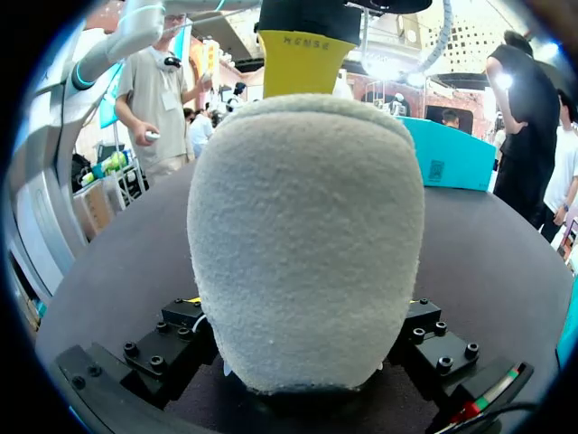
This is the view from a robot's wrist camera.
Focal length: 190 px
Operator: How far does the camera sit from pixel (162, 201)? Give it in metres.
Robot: 0.297 metres.
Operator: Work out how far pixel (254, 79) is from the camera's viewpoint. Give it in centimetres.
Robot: 466.2 centimetres, roughly.
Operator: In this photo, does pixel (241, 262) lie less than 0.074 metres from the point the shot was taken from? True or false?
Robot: true
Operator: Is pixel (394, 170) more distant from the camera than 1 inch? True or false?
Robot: true
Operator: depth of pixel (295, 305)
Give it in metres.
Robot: It's roughly 0.044 metres from the lens.
